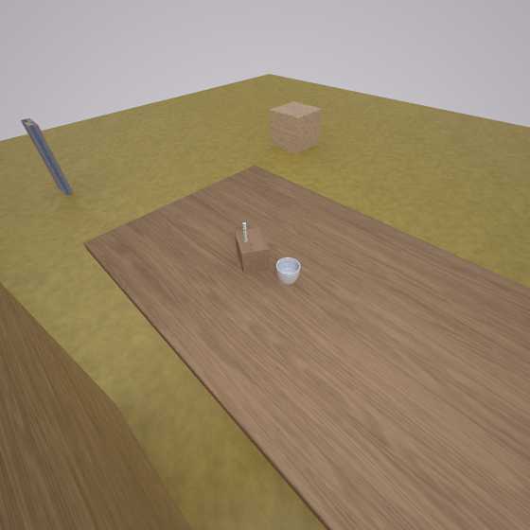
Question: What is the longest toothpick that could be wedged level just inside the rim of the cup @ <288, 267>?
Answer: 5 cm

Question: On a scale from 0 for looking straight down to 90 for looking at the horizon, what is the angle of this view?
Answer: 46 degrees

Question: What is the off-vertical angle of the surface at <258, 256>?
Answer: 0 degrees

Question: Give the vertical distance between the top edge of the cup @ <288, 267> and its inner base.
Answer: 4 cm

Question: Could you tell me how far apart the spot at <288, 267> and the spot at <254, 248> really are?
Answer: 10 cm

